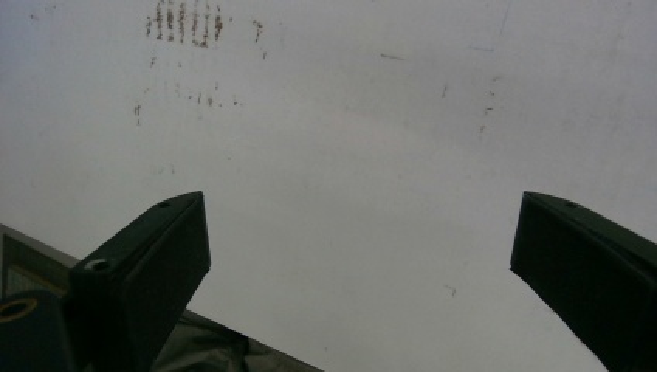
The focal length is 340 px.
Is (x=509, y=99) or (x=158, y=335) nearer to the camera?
(x=158, y=335)

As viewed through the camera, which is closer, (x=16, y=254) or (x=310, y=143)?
(x=310, y=143)

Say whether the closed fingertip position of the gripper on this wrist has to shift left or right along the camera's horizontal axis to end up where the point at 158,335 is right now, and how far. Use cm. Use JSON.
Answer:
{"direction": "left", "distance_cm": 4.4}

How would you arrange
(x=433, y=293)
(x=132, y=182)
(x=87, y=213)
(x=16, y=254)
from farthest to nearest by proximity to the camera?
(x=16, y=254) → (x=87, y=213) → (x=132, y=182) → (x=433, y=293)

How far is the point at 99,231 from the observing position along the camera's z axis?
32.1 cm

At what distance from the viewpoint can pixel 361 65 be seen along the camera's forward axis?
0.719ft

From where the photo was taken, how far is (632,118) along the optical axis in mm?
178

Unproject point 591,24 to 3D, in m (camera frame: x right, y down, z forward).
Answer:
(0.140, -0.086, 0.177)

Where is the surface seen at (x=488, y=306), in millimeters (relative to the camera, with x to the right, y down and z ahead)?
(104, 78, 216)

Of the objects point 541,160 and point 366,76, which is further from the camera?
point 366,76

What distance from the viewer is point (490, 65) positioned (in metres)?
0.195

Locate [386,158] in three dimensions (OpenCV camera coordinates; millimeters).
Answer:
(39, -18, 223)

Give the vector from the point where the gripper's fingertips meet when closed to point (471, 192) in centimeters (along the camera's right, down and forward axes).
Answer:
(8.1, -0.2, 9.7)

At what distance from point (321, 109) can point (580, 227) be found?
0.591 ft

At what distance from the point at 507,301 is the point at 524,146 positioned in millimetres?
98

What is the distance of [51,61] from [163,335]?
35.4cm

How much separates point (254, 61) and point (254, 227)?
12.4 centimetres

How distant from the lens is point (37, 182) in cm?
34.0

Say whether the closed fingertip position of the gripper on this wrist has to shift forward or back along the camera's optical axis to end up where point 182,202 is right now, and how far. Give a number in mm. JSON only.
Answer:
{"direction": "back", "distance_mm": 27}

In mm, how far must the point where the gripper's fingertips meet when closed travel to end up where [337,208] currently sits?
127

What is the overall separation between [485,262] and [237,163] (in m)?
0.188

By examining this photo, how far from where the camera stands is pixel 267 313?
0.273m

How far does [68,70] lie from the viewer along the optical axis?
303 millimetres

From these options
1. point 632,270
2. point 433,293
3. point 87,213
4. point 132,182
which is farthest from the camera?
point 87,213

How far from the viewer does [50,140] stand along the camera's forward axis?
0.325m

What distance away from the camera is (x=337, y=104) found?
0.749 feet

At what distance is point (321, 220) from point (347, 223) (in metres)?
0.020
